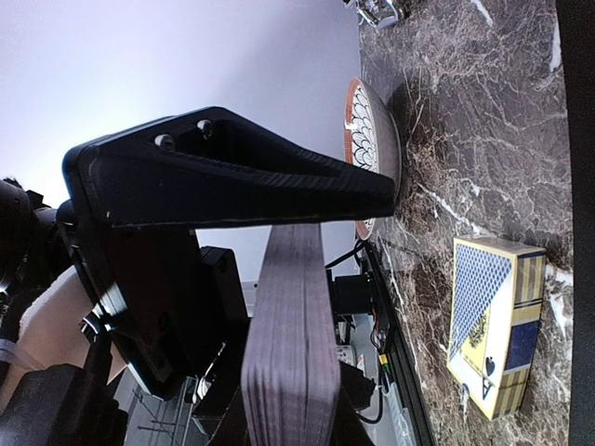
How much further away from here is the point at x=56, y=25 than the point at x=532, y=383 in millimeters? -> The range offset of the point at x=56, y=25 beyond the point at x=532, y=383 is 332 millimeters.
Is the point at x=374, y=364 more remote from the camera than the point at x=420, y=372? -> Yes.
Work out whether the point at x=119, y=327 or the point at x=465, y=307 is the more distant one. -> Checking the point at x=119, y=327 against the point at x=465, y=307, the farther from the camera turns out to be the point at x=465, y=307.
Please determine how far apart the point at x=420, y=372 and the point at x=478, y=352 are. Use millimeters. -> A string stretched from the point at x=420, y=372 to the point at x=478, y=352 would measure 166 millimeters.
